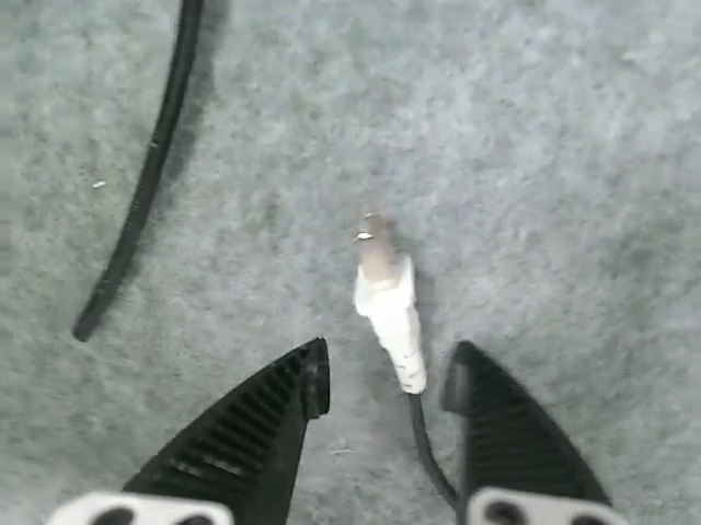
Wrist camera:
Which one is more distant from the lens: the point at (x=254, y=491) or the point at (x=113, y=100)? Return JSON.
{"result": "point at (x=113, y=100)"}

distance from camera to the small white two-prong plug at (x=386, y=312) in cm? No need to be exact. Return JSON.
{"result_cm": 14}

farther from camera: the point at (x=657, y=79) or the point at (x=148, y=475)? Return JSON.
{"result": "point at (x=657, y=79)"}

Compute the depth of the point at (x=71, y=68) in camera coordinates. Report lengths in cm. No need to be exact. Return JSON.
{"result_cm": 12}

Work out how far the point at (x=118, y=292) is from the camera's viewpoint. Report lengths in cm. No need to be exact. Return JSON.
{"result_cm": 15}

